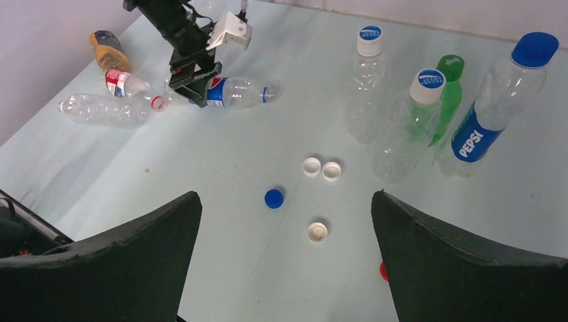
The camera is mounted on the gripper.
The range from the camera to the spot at pixel <260, 42> is 68.4 centimetres.
Looking through the camera, the spot at pixel <205, 152> is about 54.8 centimetres away.
In camera coordinates, the spot at pixel <51, 210> has a depth of 54.0 centimetres.
The estimated depth of the spot at pixel <301, 30> from the camera is 68.3 centimetres.
The range from the camera to the spot at pixel <366, 39> is 33.0 centimetres.
The distance between the lens and the spot at pixel <31, 212> is 54.4 centimetres.
The Euclidean distance from the spot at pixel <366, 39> to the spot at pixel <260, 42> measures 41.2 centimetres.
